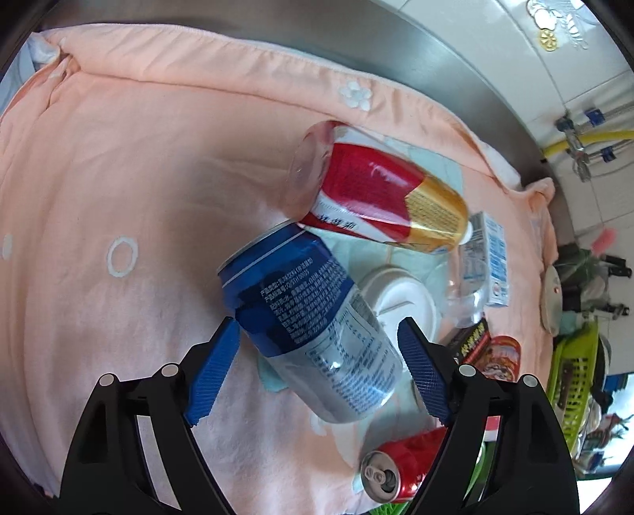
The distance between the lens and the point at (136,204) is 5.2 in.
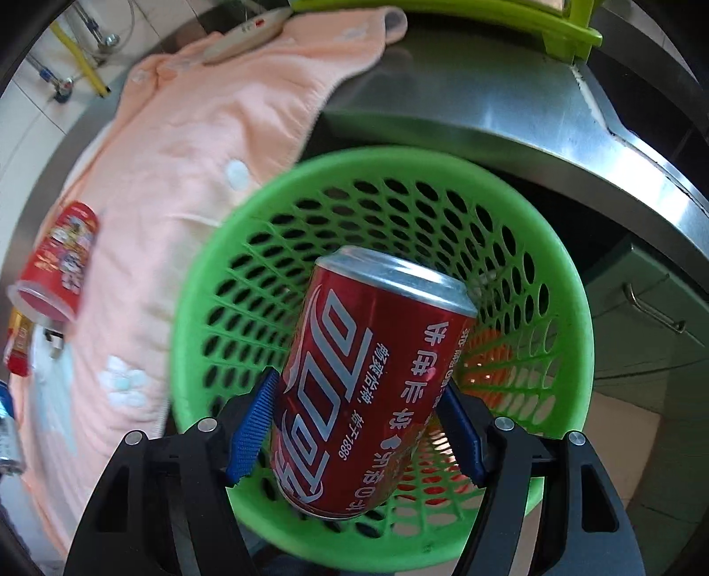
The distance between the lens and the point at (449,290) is 3.1 in.
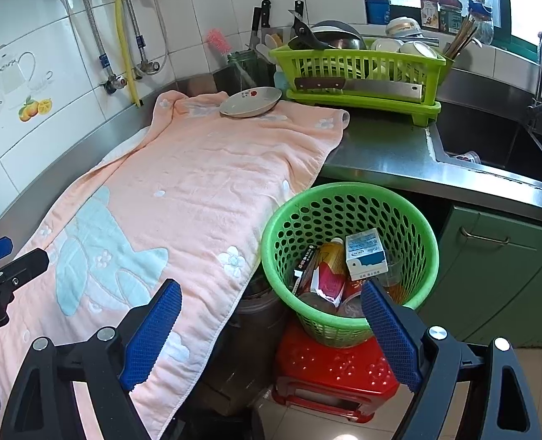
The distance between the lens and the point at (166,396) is 8.8 in.
